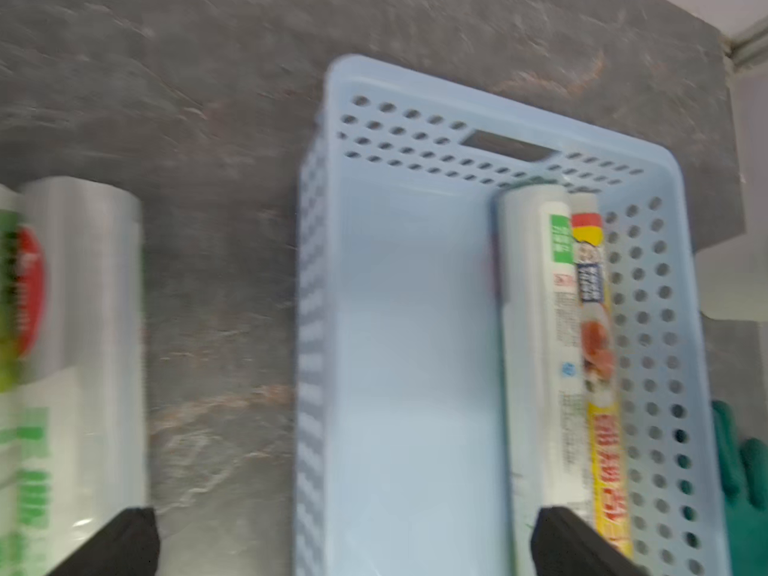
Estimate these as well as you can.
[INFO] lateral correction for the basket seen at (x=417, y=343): right 5.6 cm
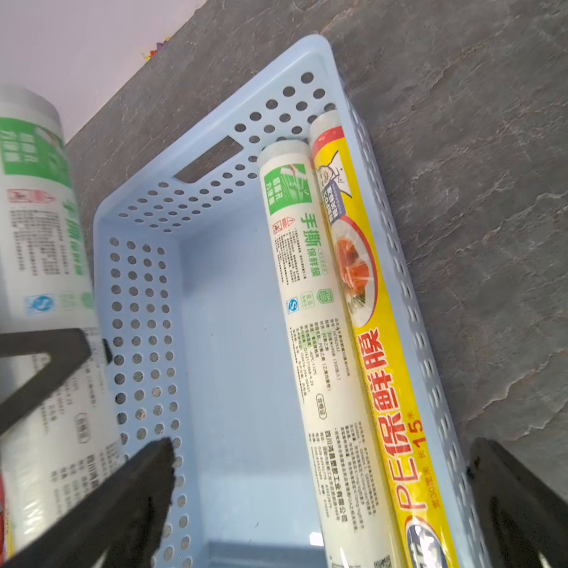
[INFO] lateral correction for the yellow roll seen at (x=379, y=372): right 3.5 cm
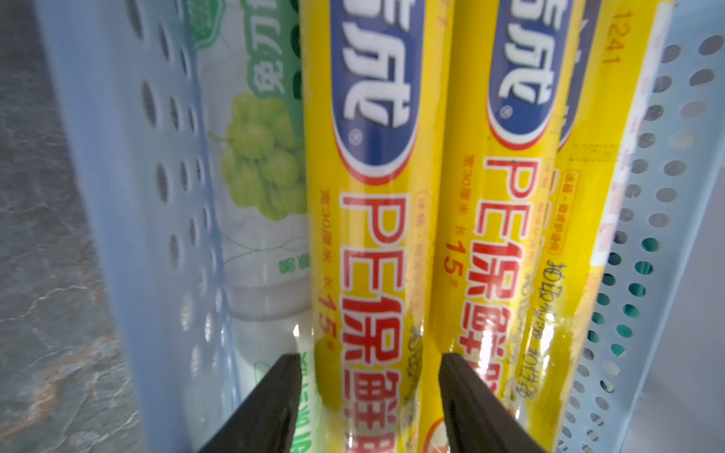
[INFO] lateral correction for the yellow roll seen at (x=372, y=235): right 0.2 cm
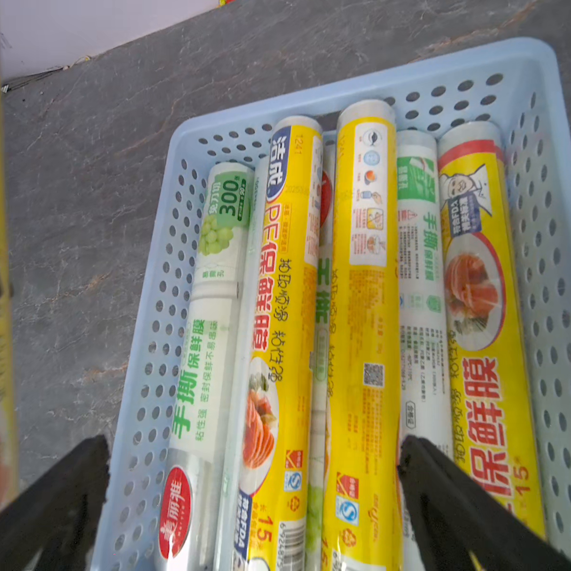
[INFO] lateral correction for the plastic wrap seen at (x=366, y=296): right 6.4 cm
